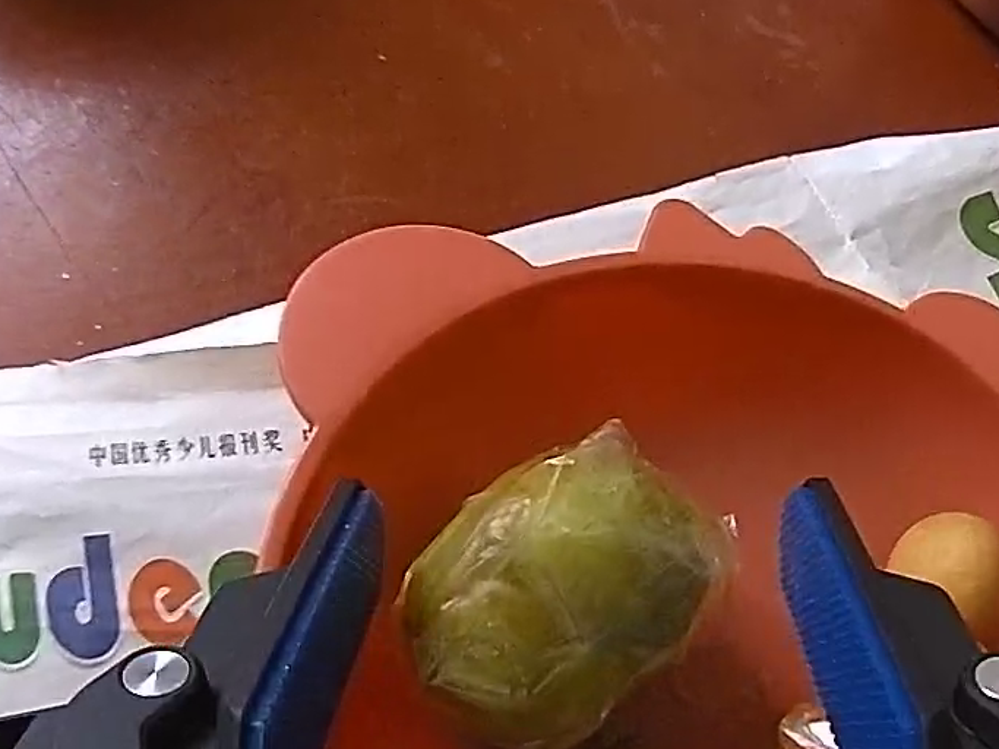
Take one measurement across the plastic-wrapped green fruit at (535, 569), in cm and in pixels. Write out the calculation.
Physical span ≈ 3.4 cm
Edge pixels: (468, 501), (641, 678)
Span in pixels = √((641 − 468)² + (678 − 501)²) = 248 px
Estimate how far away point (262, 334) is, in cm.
16.2
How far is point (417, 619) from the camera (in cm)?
11.5
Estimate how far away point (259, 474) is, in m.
0.148
